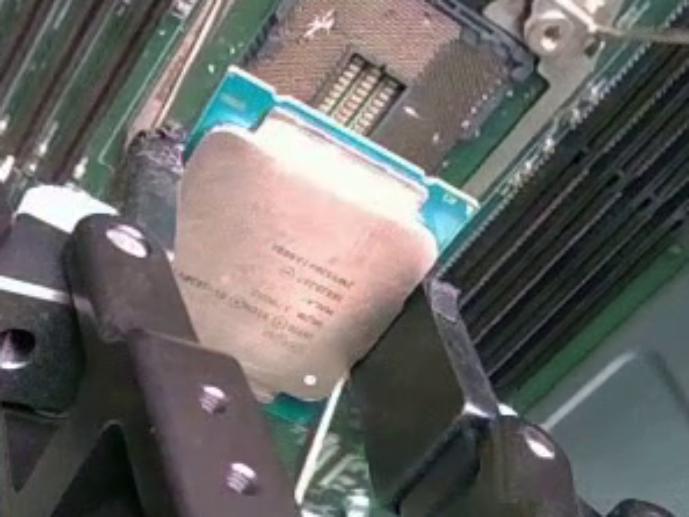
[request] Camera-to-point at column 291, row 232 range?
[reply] 143mm
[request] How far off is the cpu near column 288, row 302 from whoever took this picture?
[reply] 150mm
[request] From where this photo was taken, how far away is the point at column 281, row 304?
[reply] 149mm
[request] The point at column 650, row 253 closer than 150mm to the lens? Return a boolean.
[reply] false
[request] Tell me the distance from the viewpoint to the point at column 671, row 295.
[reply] 232mm
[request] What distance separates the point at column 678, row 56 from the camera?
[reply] 201mm
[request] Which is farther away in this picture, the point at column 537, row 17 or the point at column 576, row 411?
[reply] the point at column 576, row 411
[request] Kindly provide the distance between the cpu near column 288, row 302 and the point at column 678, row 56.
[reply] 105mm
